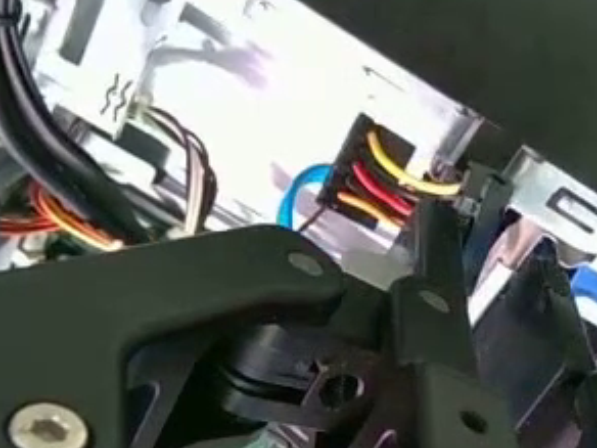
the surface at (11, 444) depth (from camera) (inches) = 3
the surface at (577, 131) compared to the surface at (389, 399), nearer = surface at (389, 399)
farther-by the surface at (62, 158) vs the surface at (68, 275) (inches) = 6
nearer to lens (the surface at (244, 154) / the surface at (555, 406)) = surface at (555, 406)
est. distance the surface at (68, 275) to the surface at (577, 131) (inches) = 4
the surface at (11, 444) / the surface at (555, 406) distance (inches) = 4
